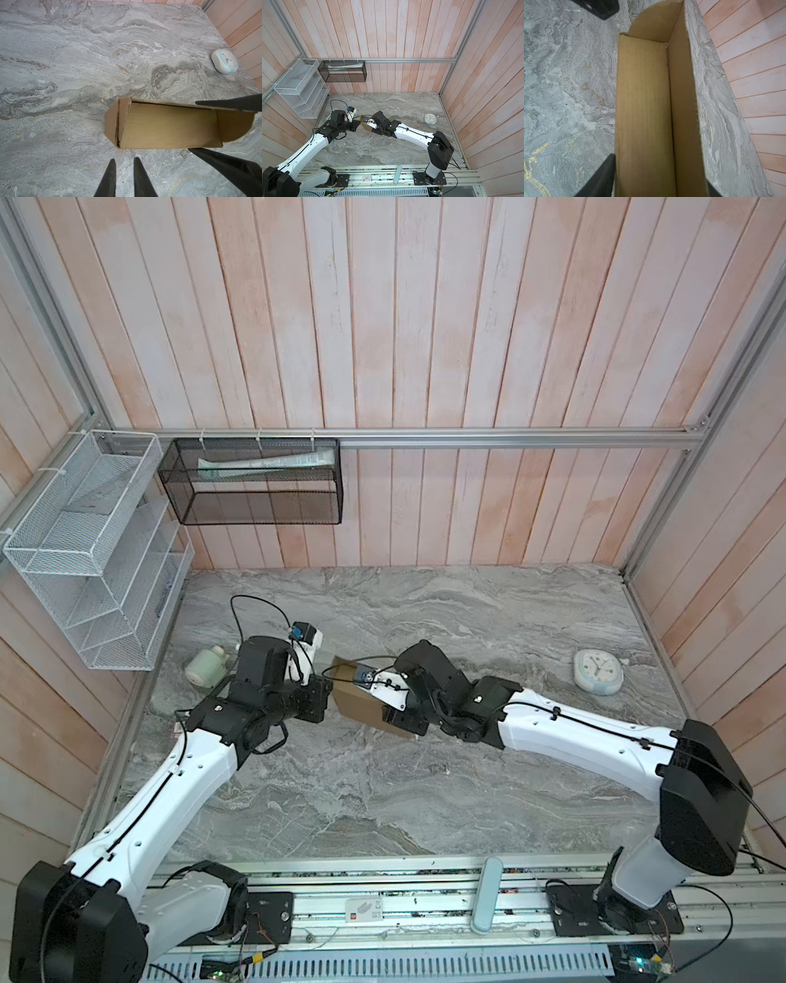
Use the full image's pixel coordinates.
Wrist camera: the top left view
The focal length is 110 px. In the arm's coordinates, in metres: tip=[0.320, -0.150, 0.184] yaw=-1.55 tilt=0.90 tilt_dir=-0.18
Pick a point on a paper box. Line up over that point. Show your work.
Paper box: pixel (167, 126)
Spot straight below the gripper: (104, 157)
Offset right in the picture ≈ 0.060 m
Offset up in the picture ≈ 0.036 m
Picture right, in the arm's axes = (cos(yaw), sin(yaw)) = (cos(-1.55), sin(-1.55)) = (0.021, -1.000)
Picture up, in the arm's axes = (-sin(yaw), cos(yaw)) = (1.000, 0.021)
Move = offset right * picture right + offset up * picture up = 0.060 * (0.021, -1.000) + 0.036 * (1.000, 0.021) = (0.037, -0.059) m
Target = tip + move = (0.320, -0.150) + (0.037, -0.059) = (0.357, -0.209) m
Length of the move = sqrt(0.037^2 + (-0.059)^2) = 0.070 m
Lined up before the move (within 0.02 m)? 0.070 >= 0.02, so no
